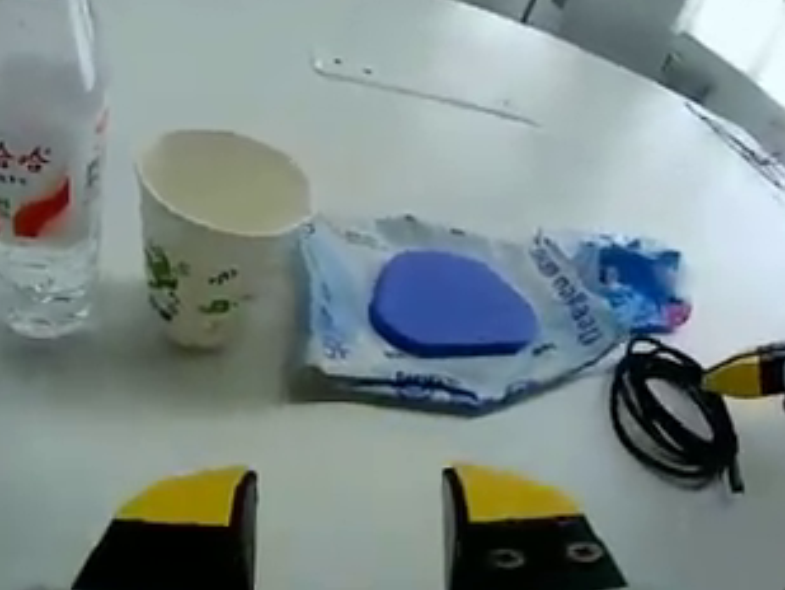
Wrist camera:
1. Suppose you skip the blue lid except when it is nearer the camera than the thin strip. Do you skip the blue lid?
No.
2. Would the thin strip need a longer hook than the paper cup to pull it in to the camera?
Yes.
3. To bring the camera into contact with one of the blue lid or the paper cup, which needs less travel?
The paper cup.
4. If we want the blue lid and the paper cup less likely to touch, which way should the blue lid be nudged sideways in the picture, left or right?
Right.
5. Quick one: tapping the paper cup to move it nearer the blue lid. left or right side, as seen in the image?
Left.
